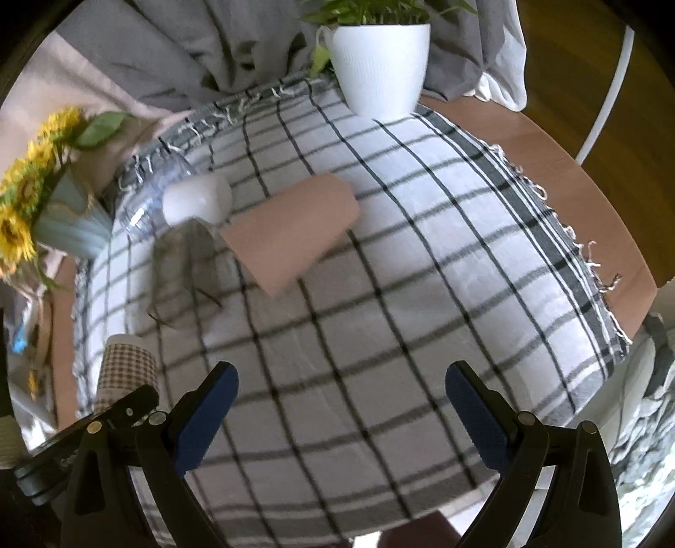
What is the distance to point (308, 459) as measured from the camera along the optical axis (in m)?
0.177

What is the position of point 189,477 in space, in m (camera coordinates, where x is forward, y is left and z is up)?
(0.176, 0.152, -0.188)

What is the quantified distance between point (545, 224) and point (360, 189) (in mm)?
218

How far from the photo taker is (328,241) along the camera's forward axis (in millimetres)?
211

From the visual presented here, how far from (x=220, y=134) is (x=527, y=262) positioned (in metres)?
0.488

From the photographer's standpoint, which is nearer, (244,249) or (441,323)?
(244,249)

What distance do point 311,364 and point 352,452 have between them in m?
0.080

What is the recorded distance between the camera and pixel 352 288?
226mm

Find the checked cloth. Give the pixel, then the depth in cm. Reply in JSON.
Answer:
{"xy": [422, 252], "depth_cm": 22.9}

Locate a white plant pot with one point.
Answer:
[379,63]

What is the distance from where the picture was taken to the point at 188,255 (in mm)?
202

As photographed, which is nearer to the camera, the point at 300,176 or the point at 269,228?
the point at 269,228

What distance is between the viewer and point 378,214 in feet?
0.823

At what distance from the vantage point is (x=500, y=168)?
9.80 inches

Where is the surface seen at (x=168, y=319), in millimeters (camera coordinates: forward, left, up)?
(242, 192, -33)

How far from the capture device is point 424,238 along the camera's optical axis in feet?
0.767

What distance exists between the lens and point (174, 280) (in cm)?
19.2

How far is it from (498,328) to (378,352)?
4.25 inches

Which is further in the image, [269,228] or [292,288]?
[292,288]
